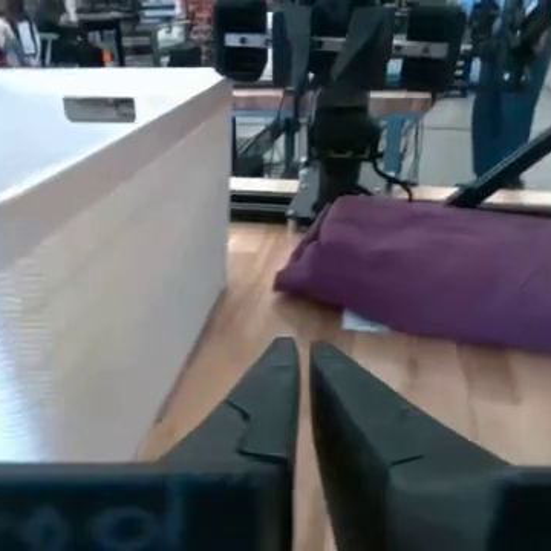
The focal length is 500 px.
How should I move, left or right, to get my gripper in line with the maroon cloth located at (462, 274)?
right
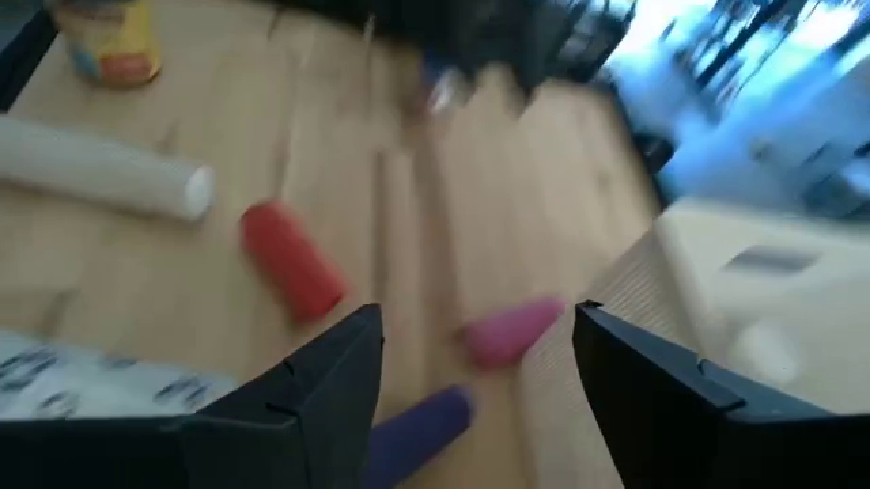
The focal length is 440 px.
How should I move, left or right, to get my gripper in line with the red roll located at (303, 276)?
left
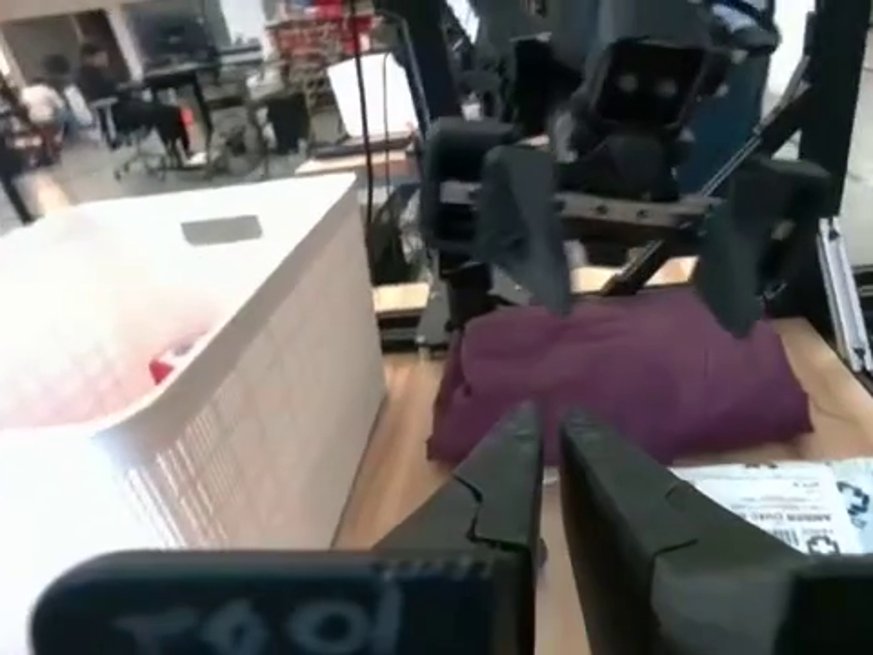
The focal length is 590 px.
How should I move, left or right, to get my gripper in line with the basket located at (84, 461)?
left
